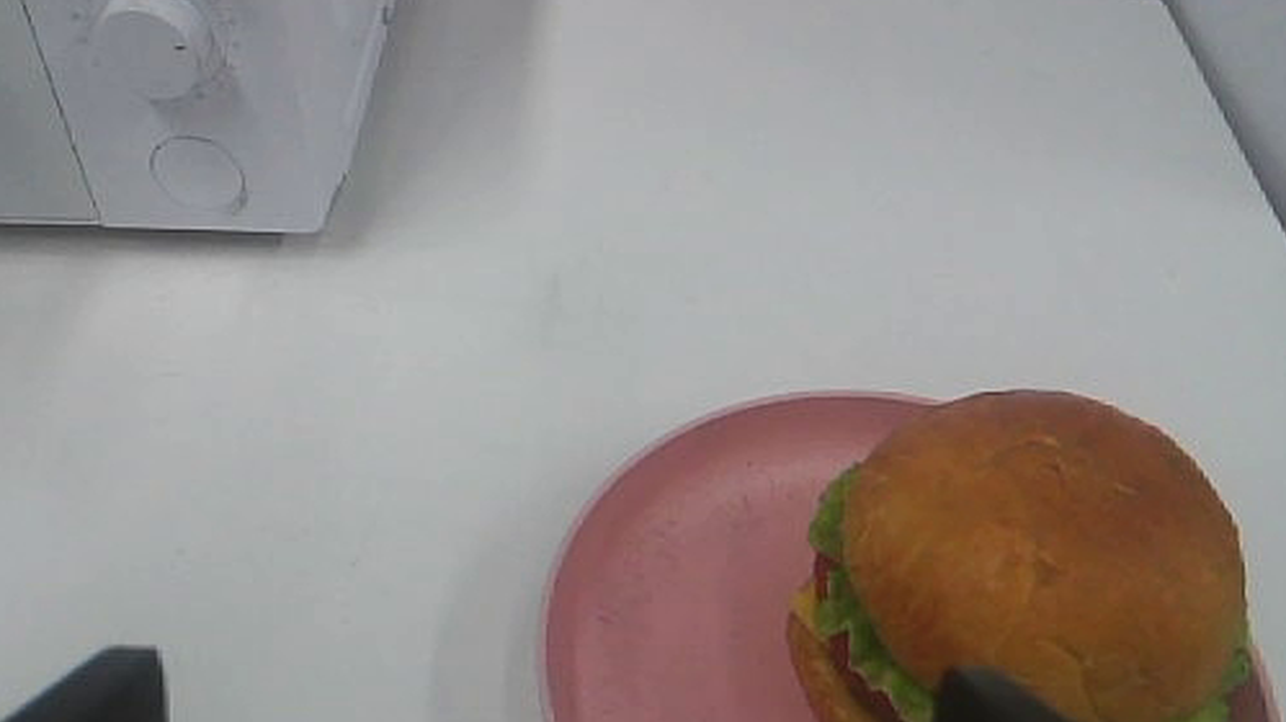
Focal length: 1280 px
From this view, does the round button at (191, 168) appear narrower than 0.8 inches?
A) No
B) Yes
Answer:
A)
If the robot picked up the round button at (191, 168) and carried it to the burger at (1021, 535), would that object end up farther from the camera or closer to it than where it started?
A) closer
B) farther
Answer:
A)
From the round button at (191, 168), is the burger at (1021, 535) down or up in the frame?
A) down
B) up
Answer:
A)
